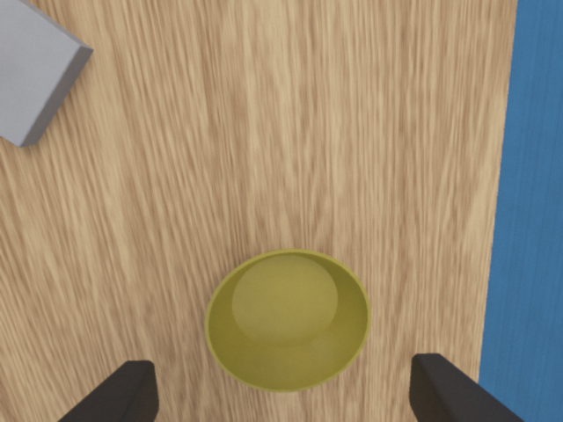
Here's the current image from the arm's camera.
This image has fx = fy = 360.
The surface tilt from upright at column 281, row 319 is 90°.
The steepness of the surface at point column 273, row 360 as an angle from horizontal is 59°.
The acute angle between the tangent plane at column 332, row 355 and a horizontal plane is 62°.
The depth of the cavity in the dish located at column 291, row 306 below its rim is 0.02 meters.
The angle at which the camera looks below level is 72°.
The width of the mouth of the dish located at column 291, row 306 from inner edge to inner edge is 0.08 meters.
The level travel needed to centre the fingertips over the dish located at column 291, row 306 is 0.04 meters.
